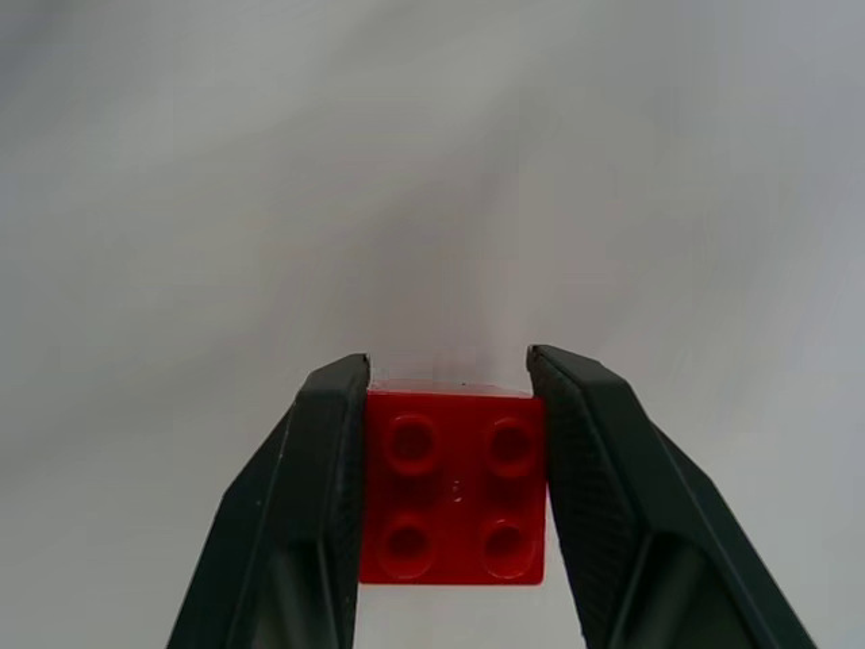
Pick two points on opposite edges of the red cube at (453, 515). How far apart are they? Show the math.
Actual size ≈ 3.1 cm
Opposite edges: (452, 584), (456, 390)
Apparent size = √((456 - 452)² + (584 - 390)²) = 194 px
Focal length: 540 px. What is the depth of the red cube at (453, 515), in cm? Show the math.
Distance from the camera = focal length × actual size / apparent size = 540 × 3.1 / 194 = 8.6 cm
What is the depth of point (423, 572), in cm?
8.4
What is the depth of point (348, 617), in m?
0.068
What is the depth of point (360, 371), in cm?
8.6
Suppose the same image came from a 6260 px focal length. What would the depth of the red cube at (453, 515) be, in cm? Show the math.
Distance from the camera = focal length × actual size / apparent size = 6260 × 3.1 / 194 = 100.0 cm
